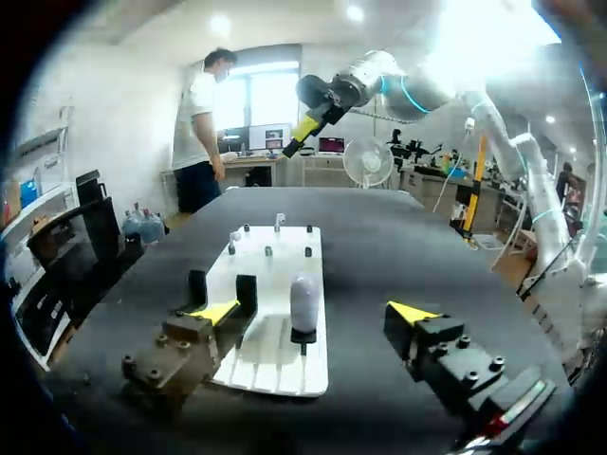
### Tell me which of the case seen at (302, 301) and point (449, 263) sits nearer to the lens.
The case seen at (302, 301).

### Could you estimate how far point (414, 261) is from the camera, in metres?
0.289 m.

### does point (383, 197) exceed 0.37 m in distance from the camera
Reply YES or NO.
YES.

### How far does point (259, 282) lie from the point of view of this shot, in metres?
0.234 m.

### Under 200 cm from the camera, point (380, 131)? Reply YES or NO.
NO.

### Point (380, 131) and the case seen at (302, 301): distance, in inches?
114.8 in.

